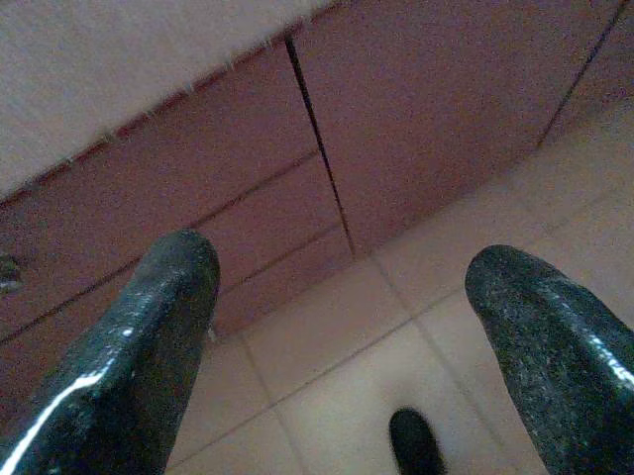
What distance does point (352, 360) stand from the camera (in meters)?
0.738

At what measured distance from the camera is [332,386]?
730 millimetres

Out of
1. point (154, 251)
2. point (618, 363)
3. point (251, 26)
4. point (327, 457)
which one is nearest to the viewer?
point (618, 363)

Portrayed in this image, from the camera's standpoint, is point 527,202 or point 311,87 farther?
point 527,202

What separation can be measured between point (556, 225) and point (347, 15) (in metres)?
0.668

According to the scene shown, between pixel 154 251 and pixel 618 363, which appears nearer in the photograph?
pixel 618 363

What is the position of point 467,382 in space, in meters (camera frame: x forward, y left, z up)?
(0.682, -0.247, -0.244)

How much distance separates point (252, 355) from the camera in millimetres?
788

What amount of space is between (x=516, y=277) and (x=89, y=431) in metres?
0.080

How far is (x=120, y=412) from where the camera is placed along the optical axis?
0.056 metres

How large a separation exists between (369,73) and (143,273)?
27.4cm

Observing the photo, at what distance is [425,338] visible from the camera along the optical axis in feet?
2.371

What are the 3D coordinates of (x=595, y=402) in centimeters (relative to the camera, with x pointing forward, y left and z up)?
(6.1, -4.1, -2.5)

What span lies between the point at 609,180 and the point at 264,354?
74.2 cm

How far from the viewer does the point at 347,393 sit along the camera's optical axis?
0.720 meters

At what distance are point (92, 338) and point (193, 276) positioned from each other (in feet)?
0.078

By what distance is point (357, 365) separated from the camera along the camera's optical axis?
2.407 ft

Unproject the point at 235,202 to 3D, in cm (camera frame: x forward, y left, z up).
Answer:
(34.6, 7.5, 3.2)

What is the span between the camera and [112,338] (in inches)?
2.40

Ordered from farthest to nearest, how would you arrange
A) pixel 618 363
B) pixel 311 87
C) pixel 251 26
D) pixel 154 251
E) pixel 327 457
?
pixel 327 457 → pixel 311 87 → pixel 251 26 → pixel 154 251 → pixel 618 363

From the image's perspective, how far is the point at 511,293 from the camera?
3.27 inches

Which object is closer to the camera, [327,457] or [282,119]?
[282,119]

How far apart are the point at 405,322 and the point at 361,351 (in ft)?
0.325
